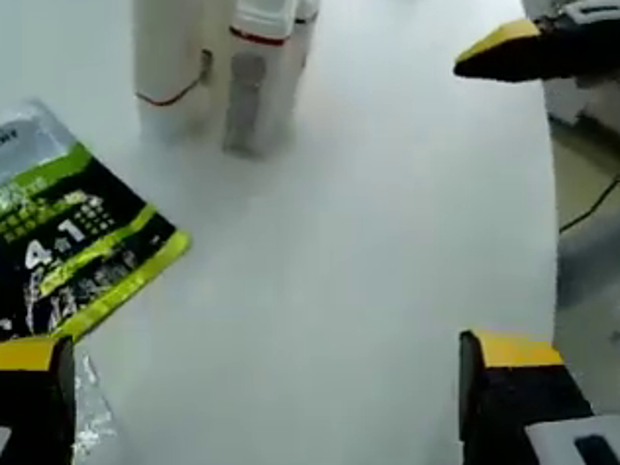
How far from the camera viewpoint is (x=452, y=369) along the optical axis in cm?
19.6

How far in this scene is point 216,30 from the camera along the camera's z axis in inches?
8.39

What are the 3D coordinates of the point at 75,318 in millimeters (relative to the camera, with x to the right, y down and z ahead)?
(-101, 42, 160)

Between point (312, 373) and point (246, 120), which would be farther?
point (246, 120)

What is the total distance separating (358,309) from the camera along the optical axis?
0.669ft

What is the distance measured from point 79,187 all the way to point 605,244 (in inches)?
13.16

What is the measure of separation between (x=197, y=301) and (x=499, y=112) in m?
0.313

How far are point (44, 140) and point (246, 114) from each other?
125 millimetres

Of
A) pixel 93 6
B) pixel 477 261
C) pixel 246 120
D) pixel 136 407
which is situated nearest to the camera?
pixel 136 407

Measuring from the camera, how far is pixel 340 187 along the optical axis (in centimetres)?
24.7

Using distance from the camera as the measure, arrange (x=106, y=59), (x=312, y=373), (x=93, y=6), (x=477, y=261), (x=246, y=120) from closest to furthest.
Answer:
(x=312, y=373)
(x=246, y=120)
(x=477, y=261)
(x=106, y=59)
(x=93, y=6)

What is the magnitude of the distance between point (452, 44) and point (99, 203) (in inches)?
15.76

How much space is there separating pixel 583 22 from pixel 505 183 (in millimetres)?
156

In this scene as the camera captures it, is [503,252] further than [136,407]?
Yes

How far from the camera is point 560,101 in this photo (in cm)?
176.3

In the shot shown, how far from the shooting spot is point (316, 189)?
9.50 inches

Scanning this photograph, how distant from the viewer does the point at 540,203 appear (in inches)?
11.31

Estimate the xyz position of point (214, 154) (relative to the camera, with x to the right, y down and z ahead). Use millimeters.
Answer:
(-56, -46, 237)

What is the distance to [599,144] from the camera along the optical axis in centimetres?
195.5

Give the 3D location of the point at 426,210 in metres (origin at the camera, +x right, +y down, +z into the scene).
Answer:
(0.073, -0.012, 0.253)

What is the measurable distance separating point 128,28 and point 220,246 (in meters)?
0.223

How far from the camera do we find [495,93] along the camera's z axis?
0.370 m

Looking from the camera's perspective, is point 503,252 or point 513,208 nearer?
point 503,252
